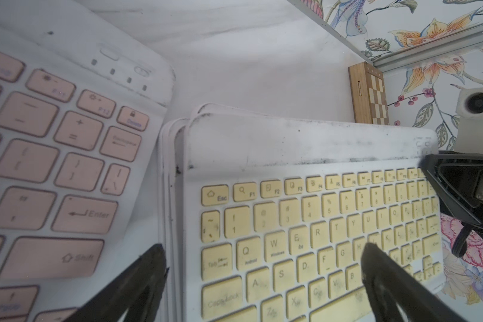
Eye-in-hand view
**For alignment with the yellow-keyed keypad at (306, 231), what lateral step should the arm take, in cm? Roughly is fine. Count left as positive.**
-3

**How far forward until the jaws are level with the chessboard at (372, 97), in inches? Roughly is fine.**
12

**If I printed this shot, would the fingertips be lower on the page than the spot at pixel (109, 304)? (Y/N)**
N

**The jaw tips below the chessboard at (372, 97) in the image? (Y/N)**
Y

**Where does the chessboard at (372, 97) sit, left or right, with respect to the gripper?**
right

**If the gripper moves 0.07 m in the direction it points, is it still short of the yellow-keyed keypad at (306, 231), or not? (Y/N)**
N

